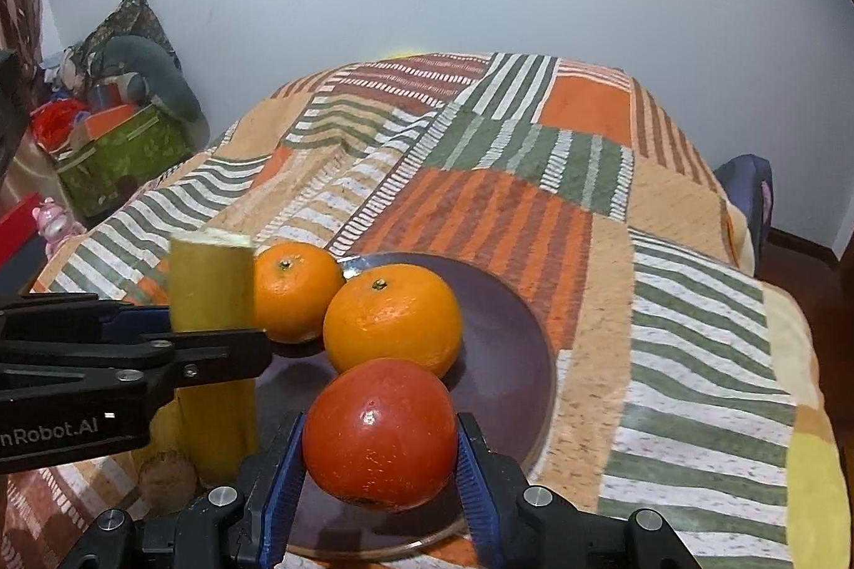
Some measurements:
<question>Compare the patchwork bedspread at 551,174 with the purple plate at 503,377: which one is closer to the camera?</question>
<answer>purple plate</answer>
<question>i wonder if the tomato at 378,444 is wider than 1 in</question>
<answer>Yep</answer>
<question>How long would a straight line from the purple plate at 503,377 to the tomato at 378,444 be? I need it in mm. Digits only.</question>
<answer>109</answer>
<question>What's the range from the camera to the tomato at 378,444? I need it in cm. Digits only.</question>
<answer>9.1</answer>
